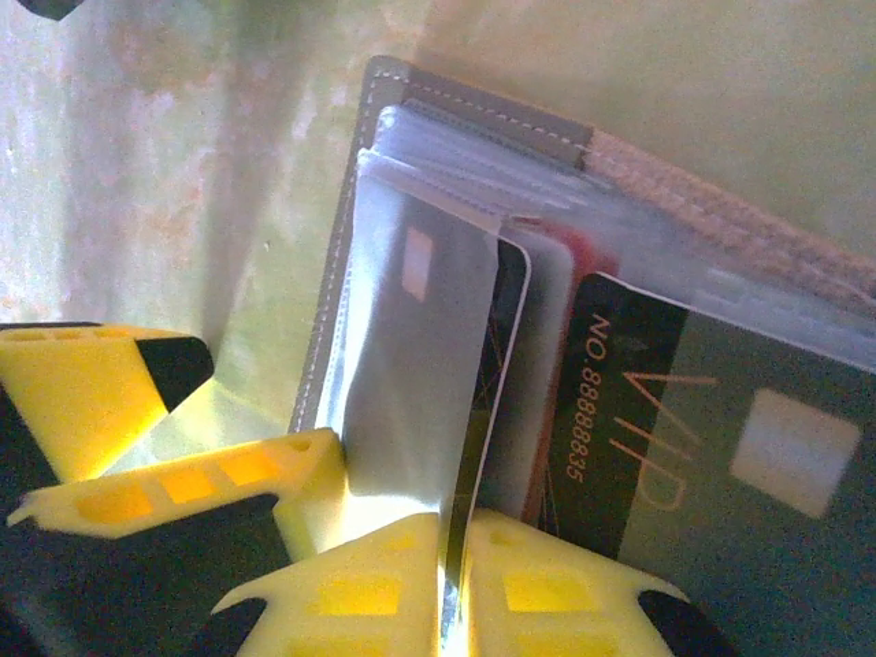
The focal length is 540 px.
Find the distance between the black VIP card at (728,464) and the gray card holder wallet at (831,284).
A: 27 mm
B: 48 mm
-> A
